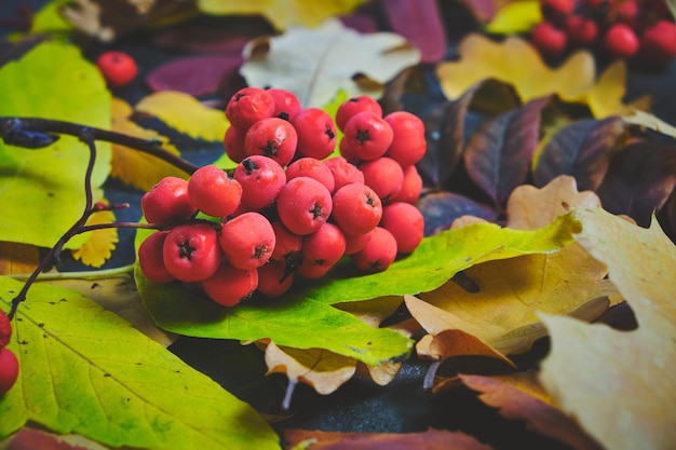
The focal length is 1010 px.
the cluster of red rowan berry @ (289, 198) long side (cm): 5.5
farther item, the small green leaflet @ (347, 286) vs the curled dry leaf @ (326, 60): curled dry leaf
